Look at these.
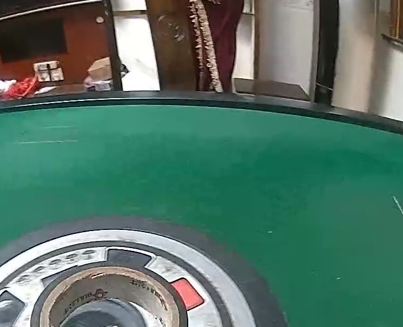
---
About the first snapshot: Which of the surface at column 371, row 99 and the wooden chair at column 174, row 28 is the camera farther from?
The surface at column 371, row 99.
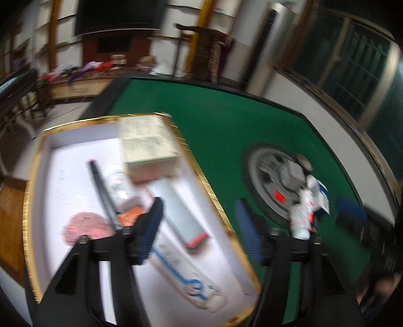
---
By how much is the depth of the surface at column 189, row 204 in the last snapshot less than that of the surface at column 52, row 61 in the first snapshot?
187.0 centimetres.
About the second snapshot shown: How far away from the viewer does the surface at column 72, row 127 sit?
18.4 centimetres.
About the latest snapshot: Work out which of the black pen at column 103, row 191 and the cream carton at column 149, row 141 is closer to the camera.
The black pen.
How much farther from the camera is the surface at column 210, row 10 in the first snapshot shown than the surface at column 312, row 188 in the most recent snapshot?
76.0 centimetres.
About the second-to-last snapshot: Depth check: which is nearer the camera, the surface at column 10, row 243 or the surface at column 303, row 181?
The surface at column 10, row 243.
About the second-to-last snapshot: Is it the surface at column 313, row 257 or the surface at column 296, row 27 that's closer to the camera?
The surface at column 313, row 257.
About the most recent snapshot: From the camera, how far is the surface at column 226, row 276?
15.1 centimetres.
